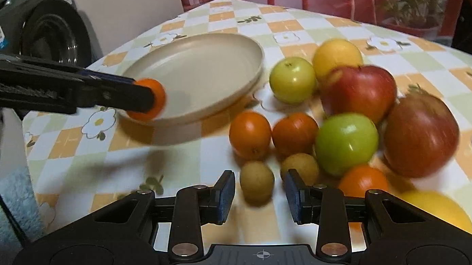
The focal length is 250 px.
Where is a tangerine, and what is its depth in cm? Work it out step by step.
Position in the image: (250, 133)
Edge pixels: (245, 159), (253, 111)
Size in the image = √((253 − 245)² + (159 − 111)²) = 49 px
Real size ≈ 3.9 cm
Depth = focal length × real size ÷ size in the image = 250 × 3.9 ÷ 49 = 19.9 cm
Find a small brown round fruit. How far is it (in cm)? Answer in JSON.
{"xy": [257, 179], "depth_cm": 16.0}
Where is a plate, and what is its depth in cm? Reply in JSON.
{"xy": [204, 72], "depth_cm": 32.2}
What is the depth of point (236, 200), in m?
0.184
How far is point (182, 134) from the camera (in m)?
0.245
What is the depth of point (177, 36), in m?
0.452
